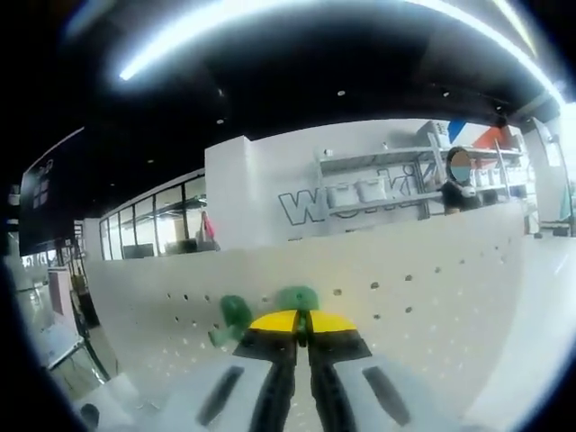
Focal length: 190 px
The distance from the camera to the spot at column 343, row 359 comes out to 0.062 m.
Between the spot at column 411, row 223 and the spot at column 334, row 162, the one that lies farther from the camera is the spot at column 334, row 162.
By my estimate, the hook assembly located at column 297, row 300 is 0.122 m from the camera.
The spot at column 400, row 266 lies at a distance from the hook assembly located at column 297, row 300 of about 0.074 m.
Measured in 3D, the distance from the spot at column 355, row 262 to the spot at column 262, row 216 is 2.698 m.
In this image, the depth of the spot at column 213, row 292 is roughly 0.131 m.
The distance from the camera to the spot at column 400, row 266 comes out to 0.113 m.
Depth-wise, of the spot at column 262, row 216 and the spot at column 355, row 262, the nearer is the spot at column 355, row 262.
